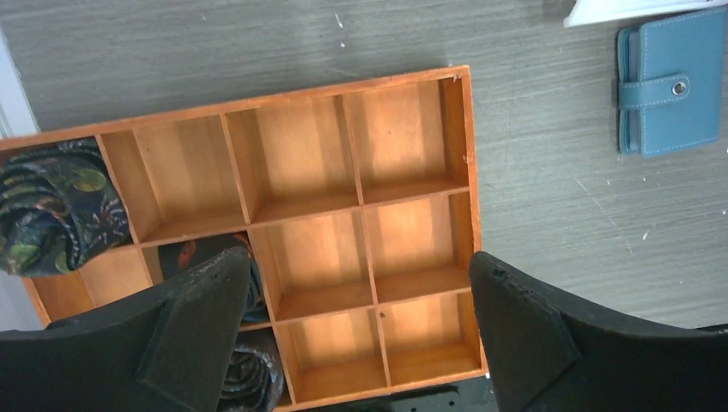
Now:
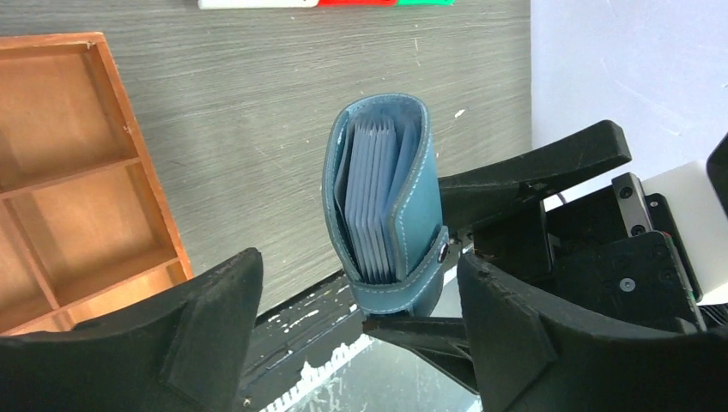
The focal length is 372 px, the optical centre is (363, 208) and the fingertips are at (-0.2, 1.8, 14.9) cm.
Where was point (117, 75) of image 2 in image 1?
[471, 107]
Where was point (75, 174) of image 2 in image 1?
[416, 196]
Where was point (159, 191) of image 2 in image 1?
[476, 221]
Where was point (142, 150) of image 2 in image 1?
[472, 180]
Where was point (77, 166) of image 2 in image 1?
[413, 180]
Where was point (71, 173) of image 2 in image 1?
[412, 192]
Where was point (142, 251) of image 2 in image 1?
[441, 266]
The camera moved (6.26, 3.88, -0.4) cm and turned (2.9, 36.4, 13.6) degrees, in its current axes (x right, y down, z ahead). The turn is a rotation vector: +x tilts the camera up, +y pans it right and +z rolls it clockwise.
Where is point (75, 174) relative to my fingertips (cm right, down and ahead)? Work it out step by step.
Match in image 1: (416, 196)
Lens distortion: small
Without the rotation = (416, 196) rotated by (-2.9, -36.4, -13.6) degrees = (163, 233)
Disparity in x = 163 - 75 = 88 px
Pixels from centre = 163 - 363 = -200 px
Depth = (focal length × move right - pixels from centre × move ahead) / disparity = (372 × 6.26 - (-200) × (-0.4)) / 88 = (2328.72 - 80) / 88 = 2248.72 / 88 = 25.6 cm
Right of the camera ≈ -20.1 cm
Down from the camera ≈ -2.3 cm
From the fingertips = (right, down, depth) - fingertips = (-20.1, -2.3, 25.6) - (-0.2, 1.8, 14.9) = (-19.9, -4.1, 10.7) cm
Between the fingers? no
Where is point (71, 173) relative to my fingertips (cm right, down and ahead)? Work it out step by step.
Match in image 1: (412, 192)
Lens distortion: small
Without the rotation = (412, 192) rotated by (-2.9, -36.4, -13.6) degrees = (157, 229)
Disparity in x = 157 - 71 = 86 px
Pixels from centre = 157 - 363 = -206 px
Depth = (focal length × move right - pixels from centre × move ahead) / disparity = (372 × 6.26 - (-206) × (-0.4)) / 86 = (2328.72 - 82.4) / 86 = 2246.32 / 86 = 26.1 cm
Right of the camera ≈ -20.8 cm
Down from the camera ≈ -2.5 cm
From the fingertips = (right, down, depth) - fingertips = (-20.8, -2.5, 26.1) - (-0.2, 1.8, 14.9) = (-20.6, -4.3, 11.2) cm
Between the fingers? no
